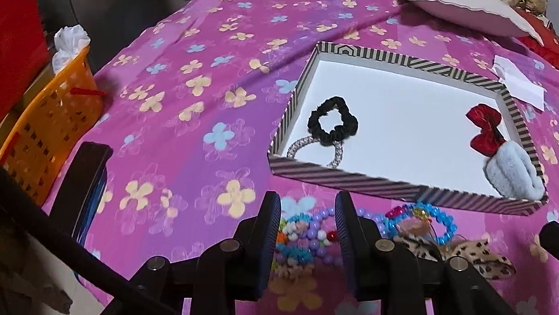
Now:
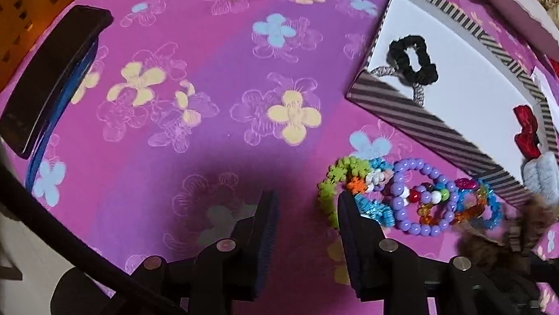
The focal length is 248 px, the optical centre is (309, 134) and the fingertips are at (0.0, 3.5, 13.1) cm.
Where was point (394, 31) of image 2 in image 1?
[317, 100]
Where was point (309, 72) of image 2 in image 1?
[245, 163]
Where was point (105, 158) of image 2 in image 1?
[124, 245]
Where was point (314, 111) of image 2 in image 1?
[250, 190]
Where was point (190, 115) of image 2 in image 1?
[171, 211]
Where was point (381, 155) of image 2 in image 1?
[306, 210]
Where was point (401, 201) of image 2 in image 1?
[317, 242]
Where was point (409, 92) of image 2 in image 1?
[330, 151]
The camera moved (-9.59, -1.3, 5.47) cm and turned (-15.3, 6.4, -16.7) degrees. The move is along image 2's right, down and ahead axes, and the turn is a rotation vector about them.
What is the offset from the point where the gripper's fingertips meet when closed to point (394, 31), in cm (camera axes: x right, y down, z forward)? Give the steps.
Same point in image 1: (317, 100)
Lens distortion: too large to triangulate
Estimated depth: about 25.3 cm
Right of the camera: about 9.7 cm
Down from the camera: about -11.8 cm
Offset = (right, down, depth) - fingertips = (9.7, -11.8, 25.3) - (0.0, 3.5, 13.1) = (9.7, -15.3, 12.2) cm
Between the fingers? no
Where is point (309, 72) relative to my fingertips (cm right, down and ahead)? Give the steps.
Same point in image 1: (245, 163)
Lens distortion: small
Corrected for the turn = (245, 163) rotated by (15.3, -6.4, 16.7) degrees = (217, 72)
Parallax in x = 217 - 309 = -92 px
Pixels from centre = 217 - 309 = -92 px
Depth = (focal length * move right - pixels from centre * move ahead) / parallax = (248 * (-9.59) - (-92) * 5.47) / (-92) = (-2378.32 - (-503.24)) / (-92) = -1875.08 / (-92) = 20.4 cm
Right of the camera = (x - centre x) * depth / focal length = (309 - 309) * 20.4 / 248 = 0.0 cm
Down from the camera = (y - centre y) * depth / focal length = (72 - 134) * 20.4 / 248 = -5.1 cm
Offset = (right, down, depth) - fingertips = (0.0, -5.1, 20.4) - (0.0, 3.5, 13.1) = (0.0, -8.6, 7.3) cm
Between the fingers? no
